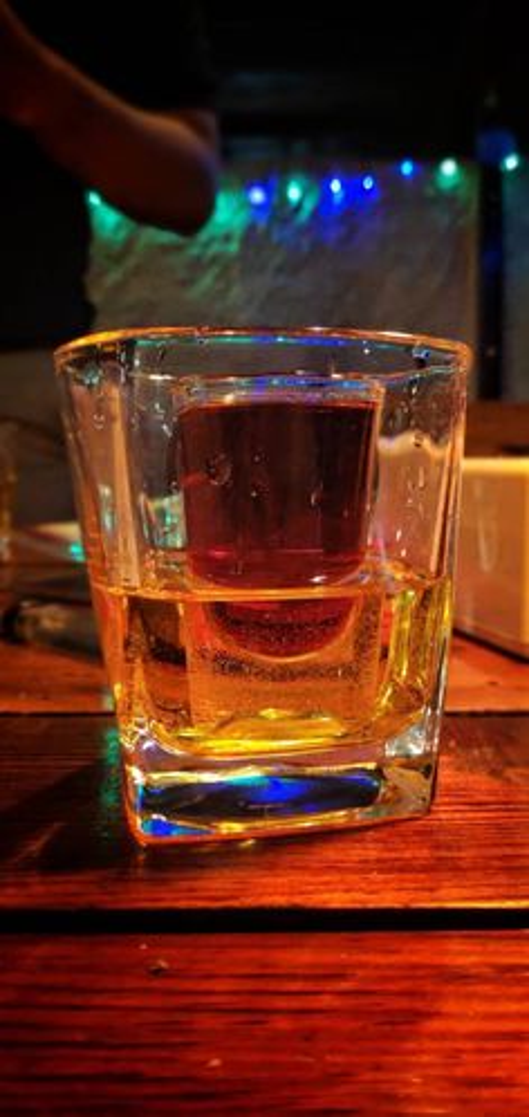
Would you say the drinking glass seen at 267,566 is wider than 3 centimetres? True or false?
True.
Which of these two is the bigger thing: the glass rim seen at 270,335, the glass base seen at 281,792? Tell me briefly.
The glass rim is bigger in reality.
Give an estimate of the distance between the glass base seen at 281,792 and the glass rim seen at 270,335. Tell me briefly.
About 8.4 centimetres.
